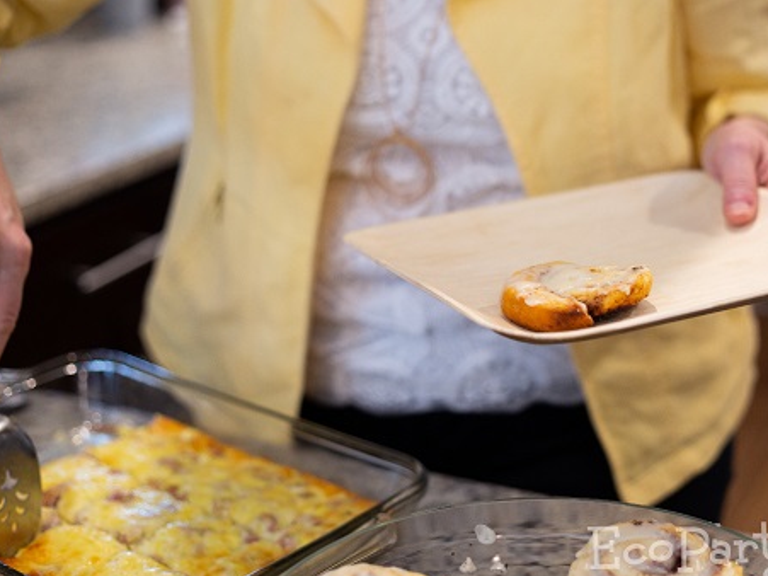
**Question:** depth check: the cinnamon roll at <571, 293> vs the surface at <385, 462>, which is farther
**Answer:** surface at <385, 462>

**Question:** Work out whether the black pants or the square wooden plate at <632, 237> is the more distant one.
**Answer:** black pants

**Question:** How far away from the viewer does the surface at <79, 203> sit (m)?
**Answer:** 2.11

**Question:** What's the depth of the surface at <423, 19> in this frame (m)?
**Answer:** 1.35

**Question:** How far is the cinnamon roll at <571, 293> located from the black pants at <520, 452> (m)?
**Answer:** 0.35

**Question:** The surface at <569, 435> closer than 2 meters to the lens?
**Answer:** yep

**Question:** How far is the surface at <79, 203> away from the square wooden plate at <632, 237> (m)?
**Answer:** 1.01

